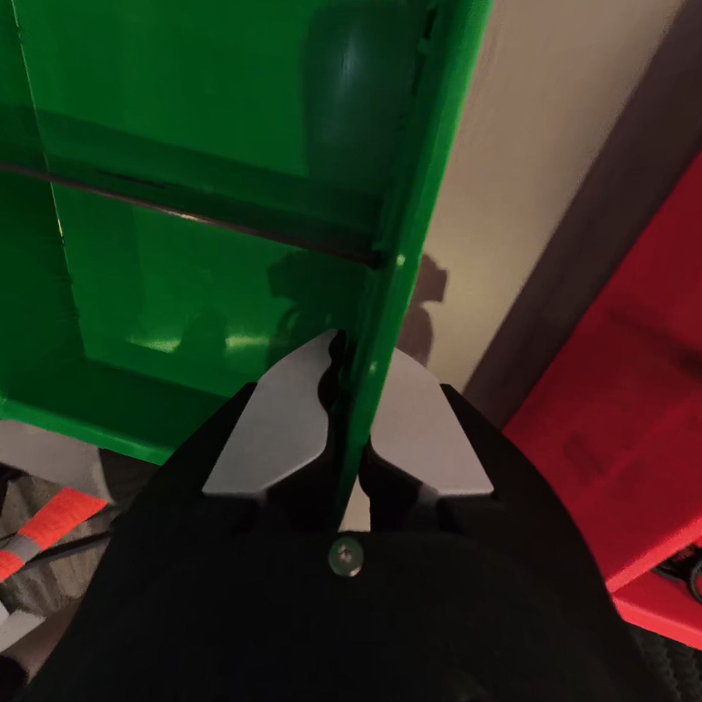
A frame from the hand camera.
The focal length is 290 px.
### Range to the red bin @ (626, 380)? No need to be exact.
4 inches.

### Where along the depth axis is the point at (394, 411), counting from the camera? No need to be exact.
3 inches.

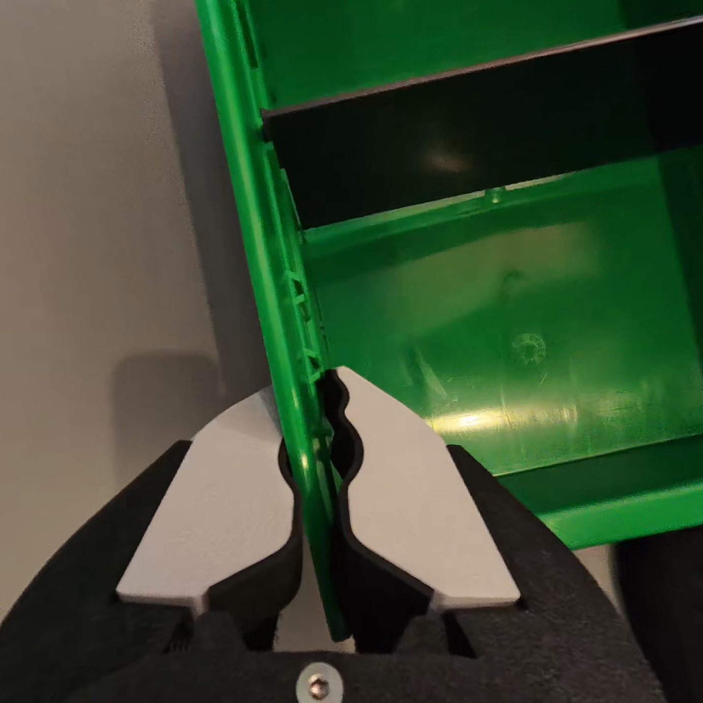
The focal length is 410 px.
### Range to the green bin @ (259, 211)? No need to be exact.
4 inches.

### Where along the depth axis is the point at (357, 532), counting from the camera? No need to be exact.
3 inches.

